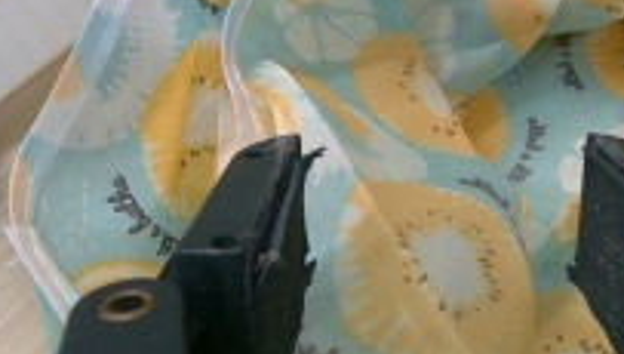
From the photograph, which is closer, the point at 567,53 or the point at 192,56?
the point at 192,56

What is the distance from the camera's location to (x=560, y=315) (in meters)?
0.18

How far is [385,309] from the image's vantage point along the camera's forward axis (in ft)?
0.38

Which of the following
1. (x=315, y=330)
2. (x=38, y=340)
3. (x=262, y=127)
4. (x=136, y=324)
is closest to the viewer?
(x=136, y=324)

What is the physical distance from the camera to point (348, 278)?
106mm

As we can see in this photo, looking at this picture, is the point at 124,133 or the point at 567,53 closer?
the point at 124,133

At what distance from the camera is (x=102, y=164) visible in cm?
15.4

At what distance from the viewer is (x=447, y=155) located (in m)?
0.16

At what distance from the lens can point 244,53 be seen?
0.15m

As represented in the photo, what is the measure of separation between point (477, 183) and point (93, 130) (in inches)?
3.42

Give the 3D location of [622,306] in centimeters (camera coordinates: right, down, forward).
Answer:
(4.2, 1.8, 8.7)

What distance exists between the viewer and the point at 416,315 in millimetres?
112

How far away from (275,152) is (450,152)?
0.07 metres

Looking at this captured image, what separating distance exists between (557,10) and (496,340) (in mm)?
99

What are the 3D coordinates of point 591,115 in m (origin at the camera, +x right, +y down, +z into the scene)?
(0.092, -0.020, 0.209)

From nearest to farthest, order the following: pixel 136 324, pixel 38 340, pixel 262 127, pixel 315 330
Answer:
pixel 136 324 → pixel 315 330 → pixel 262 127 → pixel 38 340

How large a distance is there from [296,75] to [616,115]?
0.11m

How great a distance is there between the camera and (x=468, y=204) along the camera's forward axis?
0.457 feet

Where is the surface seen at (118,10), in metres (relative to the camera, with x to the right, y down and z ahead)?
(-0.042, -0.037, 0.152)

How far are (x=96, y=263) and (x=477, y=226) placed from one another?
8.3 centimetres

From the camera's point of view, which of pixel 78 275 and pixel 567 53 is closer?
pixel 78 275

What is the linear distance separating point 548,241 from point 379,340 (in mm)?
95

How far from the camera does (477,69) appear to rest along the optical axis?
189mm
